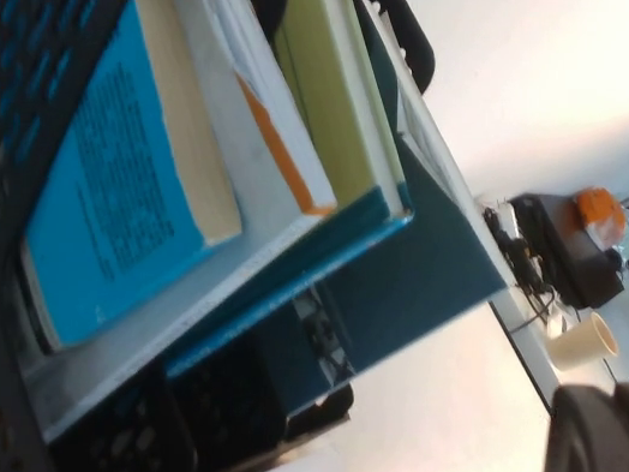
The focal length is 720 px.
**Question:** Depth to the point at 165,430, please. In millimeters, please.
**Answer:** 393

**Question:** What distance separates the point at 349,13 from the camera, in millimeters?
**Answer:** 314

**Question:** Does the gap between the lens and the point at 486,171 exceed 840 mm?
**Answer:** yes

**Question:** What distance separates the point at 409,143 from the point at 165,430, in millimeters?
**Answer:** 206

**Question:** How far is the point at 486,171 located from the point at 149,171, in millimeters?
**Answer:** 1035

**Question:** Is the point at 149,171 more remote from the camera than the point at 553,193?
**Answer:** no

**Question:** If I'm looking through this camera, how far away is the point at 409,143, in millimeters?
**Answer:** 402

